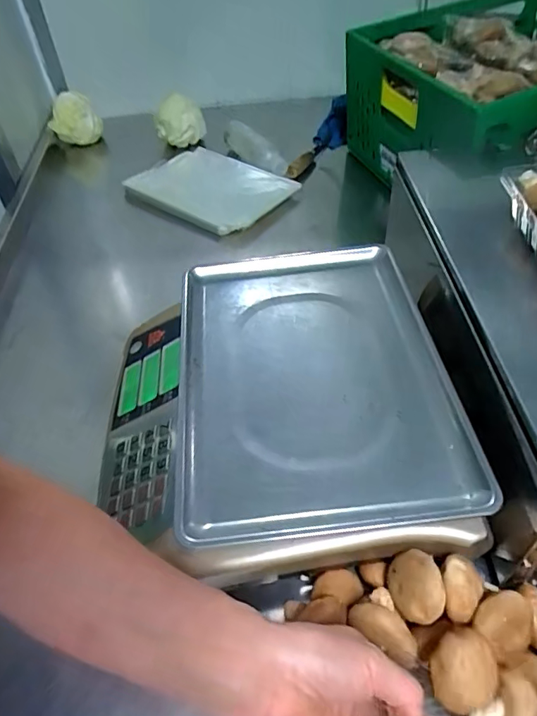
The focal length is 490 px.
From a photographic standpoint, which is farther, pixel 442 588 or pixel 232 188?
pixel 232 188

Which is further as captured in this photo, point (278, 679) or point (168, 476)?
point (168, 476)

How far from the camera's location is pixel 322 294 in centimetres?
52.4

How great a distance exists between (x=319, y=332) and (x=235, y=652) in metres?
0.302

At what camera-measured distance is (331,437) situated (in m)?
0.412

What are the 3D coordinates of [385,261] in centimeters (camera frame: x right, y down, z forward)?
(12.6, -10.3, 53.1)

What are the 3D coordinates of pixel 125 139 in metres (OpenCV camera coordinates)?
(-0.297, -0.452, 1.022)

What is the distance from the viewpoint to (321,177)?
0.918m

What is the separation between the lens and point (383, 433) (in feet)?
1.343

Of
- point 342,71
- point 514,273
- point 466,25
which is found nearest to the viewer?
point 514,273

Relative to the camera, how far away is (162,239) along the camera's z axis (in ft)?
3.924

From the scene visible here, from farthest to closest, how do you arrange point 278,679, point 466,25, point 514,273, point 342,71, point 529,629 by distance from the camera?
point 342,71 > point 466,25 > point 514,273 > point 529,629 > point 278,679

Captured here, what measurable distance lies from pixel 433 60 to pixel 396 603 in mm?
664

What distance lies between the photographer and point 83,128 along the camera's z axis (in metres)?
0.942

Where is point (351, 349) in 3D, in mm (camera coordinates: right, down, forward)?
(81, -9, 482)

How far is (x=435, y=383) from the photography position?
437mm

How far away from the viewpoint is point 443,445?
1.301 ft

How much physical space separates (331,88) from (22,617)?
100.7 cm

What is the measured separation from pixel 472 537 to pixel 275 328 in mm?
259

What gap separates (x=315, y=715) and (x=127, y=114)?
103.9 cm

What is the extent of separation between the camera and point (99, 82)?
3.271 ft

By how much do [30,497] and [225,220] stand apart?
547mm
